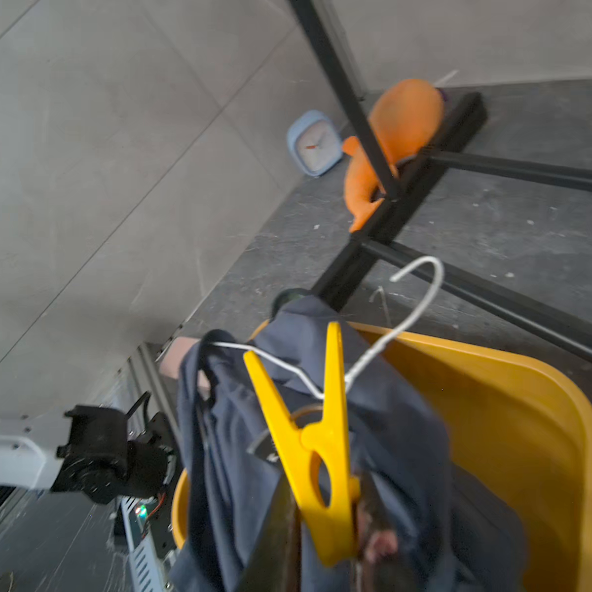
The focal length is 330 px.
Query: whats closer to the camera the orange toy or the small yellow bin
Result: The small yellow bin
Query: How far into the scene is the yellow clothespin, counting from the camera?
Result: 8.8 centimetres
Query: Quick check: the blue clock wider than 20 centimetres?
Result: No
